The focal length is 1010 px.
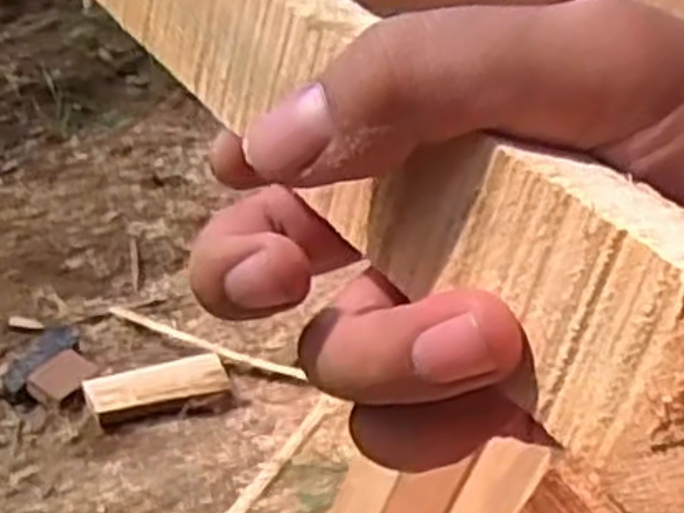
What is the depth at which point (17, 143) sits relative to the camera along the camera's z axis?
253.7cm

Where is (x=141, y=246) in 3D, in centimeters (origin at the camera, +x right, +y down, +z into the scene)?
(-37.8, -1.9, 189.5)

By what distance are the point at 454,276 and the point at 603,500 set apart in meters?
0.047

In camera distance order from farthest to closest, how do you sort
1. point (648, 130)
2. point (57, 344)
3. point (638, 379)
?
point (57, 344), point (648, 130), point (638, 379)

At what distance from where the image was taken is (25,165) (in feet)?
7.805

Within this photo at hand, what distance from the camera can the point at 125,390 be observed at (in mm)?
1540

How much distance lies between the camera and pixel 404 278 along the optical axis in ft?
0.630

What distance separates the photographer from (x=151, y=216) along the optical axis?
195.7cm

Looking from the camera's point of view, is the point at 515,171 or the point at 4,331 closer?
the point at 515,171

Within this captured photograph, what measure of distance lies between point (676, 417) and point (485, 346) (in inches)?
1.30

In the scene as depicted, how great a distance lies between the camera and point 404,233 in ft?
0.625

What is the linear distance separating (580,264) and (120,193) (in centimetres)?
195.4

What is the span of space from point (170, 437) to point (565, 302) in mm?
1394

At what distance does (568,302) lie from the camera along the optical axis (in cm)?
15.7

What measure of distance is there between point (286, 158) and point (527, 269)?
48mm

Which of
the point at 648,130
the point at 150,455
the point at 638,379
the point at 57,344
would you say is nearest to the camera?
the point at 638,379

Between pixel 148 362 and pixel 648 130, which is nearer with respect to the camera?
pixel 648 130

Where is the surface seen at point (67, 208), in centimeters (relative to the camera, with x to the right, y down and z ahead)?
(-55.5, -9.7, 202.3)

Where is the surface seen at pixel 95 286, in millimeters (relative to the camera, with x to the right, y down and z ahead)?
(-441, 53, 1791)

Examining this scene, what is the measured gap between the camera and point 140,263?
6.118 feet

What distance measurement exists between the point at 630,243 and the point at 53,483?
1.381 m

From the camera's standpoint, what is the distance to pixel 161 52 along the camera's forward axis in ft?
0.912
